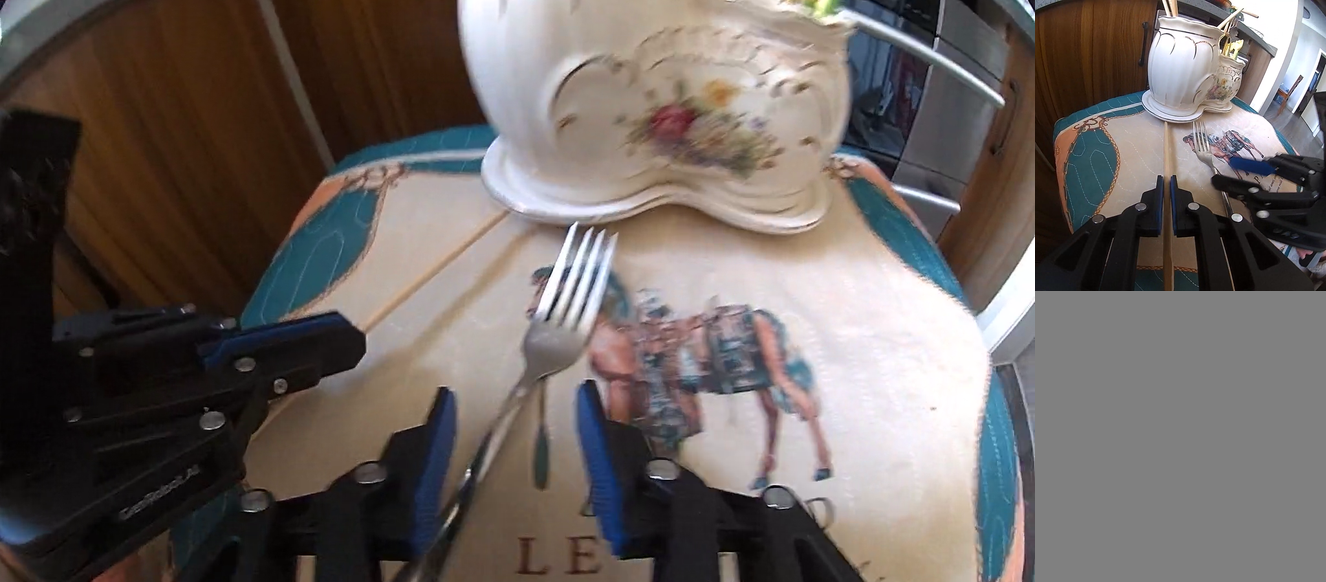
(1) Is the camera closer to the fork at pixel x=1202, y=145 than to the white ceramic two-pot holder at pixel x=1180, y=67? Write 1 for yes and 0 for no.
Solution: 0
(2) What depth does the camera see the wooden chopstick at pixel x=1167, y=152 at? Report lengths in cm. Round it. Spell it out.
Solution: Sixteen centimetres.
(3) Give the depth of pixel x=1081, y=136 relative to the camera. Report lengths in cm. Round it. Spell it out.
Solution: Fifteen centimetres.
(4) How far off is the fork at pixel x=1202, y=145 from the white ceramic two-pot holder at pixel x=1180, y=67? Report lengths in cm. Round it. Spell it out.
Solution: Eleven centimetres.
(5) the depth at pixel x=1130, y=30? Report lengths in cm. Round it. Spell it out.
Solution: Twenty-seven centimetres.
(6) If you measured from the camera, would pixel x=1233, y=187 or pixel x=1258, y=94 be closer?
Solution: Pixel x=1233, y=187.
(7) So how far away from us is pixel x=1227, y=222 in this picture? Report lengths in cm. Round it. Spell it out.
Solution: Seven centimetres.
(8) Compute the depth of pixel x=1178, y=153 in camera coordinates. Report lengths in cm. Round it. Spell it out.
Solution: Eighteen centimetres.
